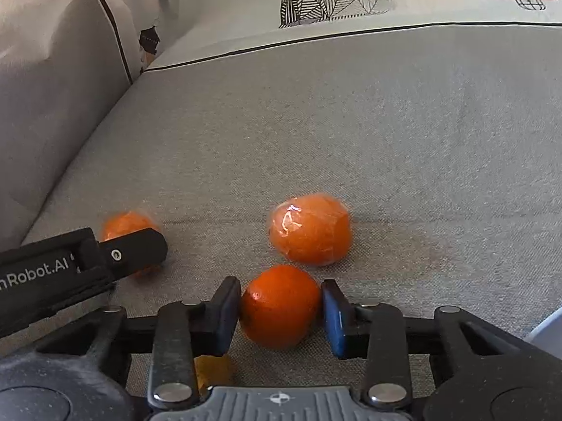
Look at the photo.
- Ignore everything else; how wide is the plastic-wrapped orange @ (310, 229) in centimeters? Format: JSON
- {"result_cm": 4.0}
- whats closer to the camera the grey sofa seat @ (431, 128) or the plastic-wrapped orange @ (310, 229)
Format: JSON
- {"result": "plastic-wrapped orange"}
